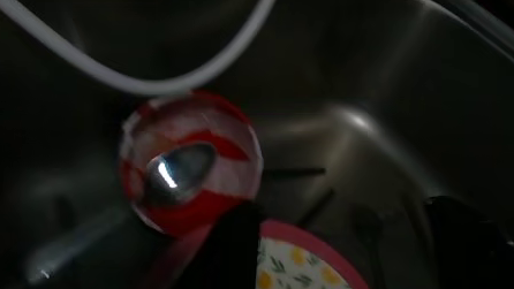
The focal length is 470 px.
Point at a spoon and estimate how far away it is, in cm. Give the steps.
Pixel: (176, 173)
Edges: (145, 175), (208, 175)
Span in the image = 208 - 145 = 63 px
True span ≈ 4.9 cm
Distance = focal length · true span / span in the image = 470 · 4.9 / 63 = 36.6 cm
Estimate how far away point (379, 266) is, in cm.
45.3
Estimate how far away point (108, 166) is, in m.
0.391
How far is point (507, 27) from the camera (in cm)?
48.5
